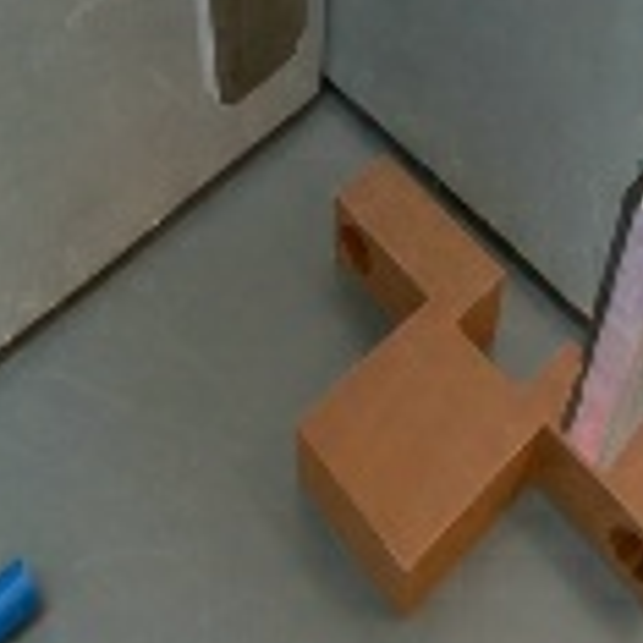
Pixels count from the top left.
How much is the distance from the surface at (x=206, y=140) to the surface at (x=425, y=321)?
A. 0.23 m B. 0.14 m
B
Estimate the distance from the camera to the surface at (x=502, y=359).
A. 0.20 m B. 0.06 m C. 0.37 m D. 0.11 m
C
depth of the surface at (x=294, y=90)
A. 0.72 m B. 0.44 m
B
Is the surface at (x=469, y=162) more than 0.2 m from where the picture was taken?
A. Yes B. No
A
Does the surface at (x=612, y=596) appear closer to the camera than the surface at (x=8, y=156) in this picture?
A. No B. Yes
B
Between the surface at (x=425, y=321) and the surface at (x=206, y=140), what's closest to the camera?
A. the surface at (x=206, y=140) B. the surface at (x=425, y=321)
B
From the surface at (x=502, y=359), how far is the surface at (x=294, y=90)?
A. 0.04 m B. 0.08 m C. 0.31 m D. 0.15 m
D
